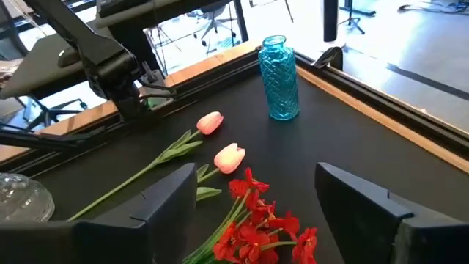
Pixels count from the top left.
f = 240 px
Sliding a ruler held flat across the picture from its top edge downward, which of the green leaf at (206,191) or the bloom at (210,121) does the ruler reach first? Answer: the bloom
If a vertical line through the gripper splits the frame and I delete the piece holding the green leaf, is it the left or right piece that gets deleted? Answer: left
